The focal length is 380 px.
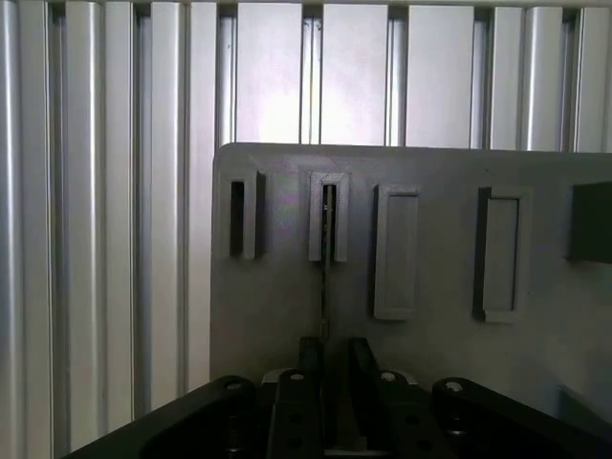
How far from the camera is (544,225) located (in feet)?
0.548

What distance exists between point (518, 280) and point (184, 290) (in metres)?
0.151

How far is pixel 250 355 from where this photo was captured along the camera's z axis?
0.171 m

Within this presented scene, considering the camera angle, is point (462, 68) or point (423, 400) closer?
point (423, 400)

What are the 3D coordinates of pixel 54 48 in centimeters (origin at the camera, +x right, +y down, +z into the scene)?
(-12.0, -8.9, 17.8)

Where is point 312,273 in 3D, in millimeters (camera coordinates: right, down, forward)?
(3, 18, 169)

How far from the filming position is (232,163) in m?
0.169

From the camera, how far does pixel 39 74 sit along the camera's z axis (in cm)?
17.6

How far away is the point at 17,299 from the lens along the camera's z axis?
0.590ft

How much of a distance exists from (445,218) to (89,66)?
179 mm

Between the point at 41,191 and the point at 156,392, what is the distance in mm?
111

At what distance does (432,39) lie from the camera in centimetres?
17.4

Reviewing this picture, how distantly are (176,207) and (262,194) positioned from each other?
0.149ft

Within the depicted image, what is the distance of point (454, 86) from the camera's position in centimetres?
17.4

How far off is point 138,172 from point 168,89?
0.042 m

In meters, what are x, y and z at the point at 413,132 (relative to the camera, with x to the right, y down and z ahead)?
(0.050, -0.047, 0.175)

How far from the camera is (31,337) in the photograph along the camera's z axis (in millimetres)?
180

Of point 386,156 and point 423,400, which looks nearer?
point 423,400

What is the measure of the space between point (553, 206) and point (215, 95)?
162 millimetres

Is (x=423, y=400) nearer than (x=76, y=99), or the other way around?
(x=423, y=400)

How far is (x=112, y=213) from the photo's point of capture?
178mm
